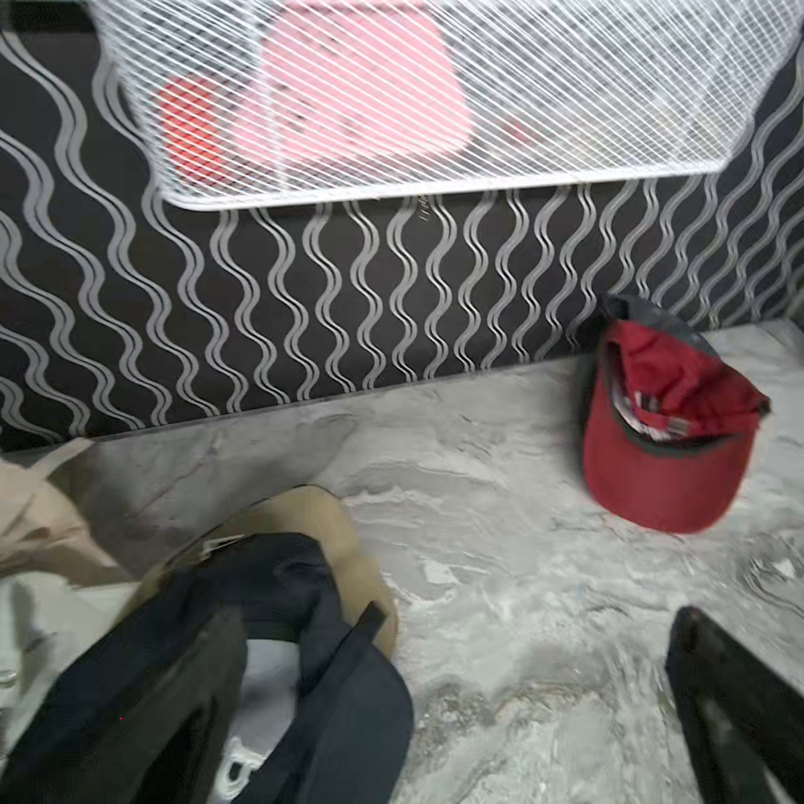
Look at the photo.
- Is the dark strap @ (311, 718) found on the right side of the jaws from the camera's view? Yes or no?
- No
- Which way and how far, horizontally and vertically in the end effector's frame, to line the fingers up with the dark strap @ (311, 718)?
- Left: 8.5 centimetres, then down: 19.6 centimetres
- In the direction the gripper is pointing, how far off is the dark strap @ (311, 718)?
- 8.9 centimetres
